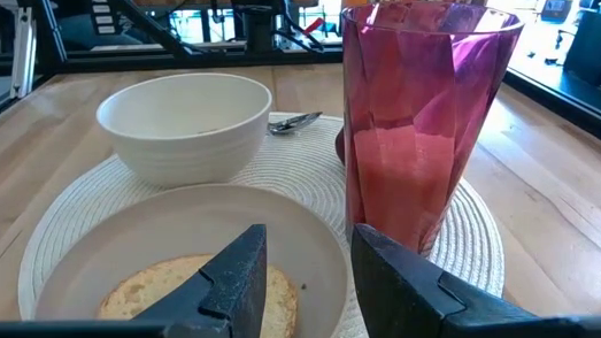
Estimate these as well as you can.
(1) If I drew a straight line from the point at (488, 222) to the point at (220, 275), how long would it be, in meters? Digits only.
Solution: 0.292
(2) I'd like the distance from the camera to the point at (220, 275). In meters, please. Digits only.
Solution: 0.072
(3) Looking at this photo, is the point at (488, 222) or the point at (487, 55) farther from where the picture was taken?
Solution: point at (488, 222)
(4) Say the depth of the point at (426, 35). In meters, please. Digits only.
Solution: 0.169
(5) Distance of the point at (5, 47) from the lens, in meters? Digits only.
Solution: 0.667
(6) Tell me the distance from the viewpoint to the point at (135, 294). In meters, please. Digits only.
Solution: 0.209
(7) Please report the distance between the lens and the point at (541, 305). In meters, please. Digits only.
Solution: 0.239
